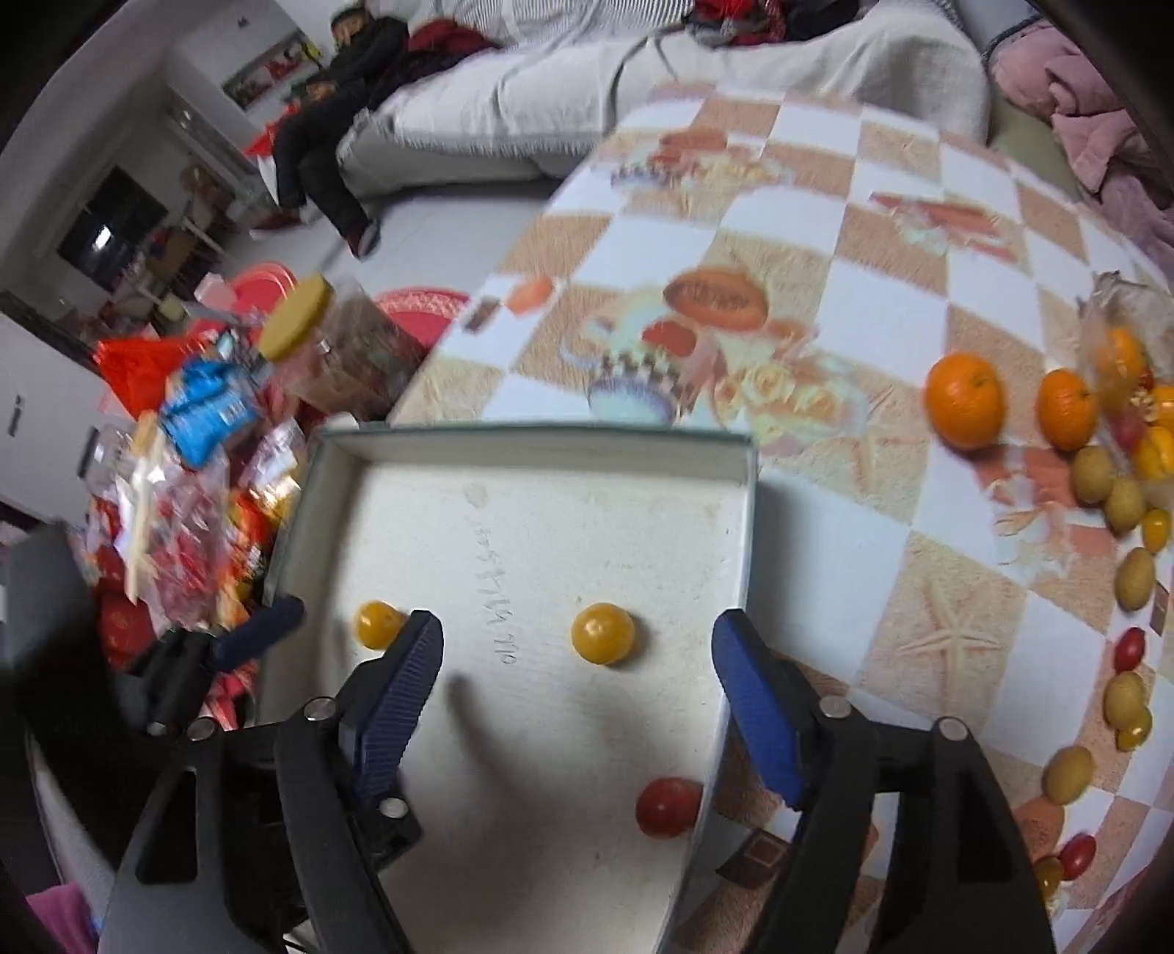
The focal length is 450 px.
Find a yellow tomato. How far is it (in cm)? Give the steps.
Location: (603, 634)
Opposite edges: (570, 634), (637, 634)
Apparent span = 637 - 570 = 67 px
Real span ≈ 2.3 cm
Distance = focal length × real span / apparent span = 450 × 2.3 / 67 = 15.4 cm
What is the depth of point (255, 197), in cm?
267.5
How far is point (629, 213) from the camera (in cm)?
23.5
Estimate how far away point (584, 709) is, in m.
0.154
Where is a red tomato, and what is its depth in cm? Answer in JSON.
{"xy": [667, 808], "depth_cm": 11.8}
